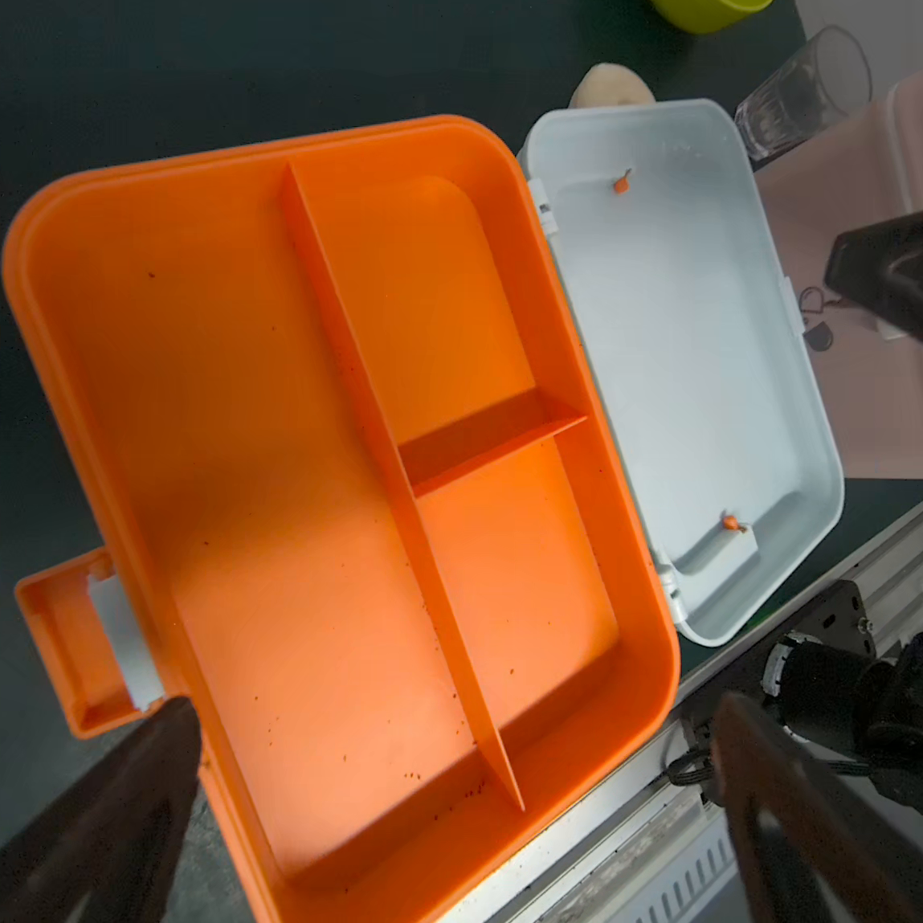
Q: Lateral shift needed to align the end effector with the orange insert at pixel (295, 321)?
A: 51mm to the left
Q: depth of the orange insert at pixel (295, 321)
A: approximately 172mm
